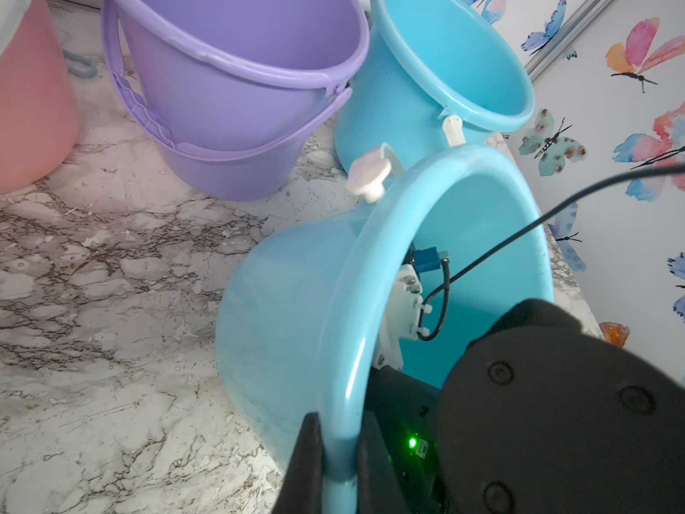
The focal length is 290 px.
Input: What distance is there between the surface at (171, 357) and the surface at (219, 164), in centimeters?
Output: 16.6 cm
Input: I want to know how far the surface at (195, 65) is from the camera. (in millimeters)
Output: 179 mm
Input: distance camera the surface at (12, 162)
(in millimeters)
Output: 219 mm
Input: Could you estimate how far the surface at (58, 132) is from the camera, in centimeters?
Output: 24.2 cm
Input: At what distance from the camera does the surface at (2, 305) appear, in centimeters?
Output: 21.3 cm
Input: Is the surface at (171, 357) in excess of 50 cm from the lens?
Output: Nope
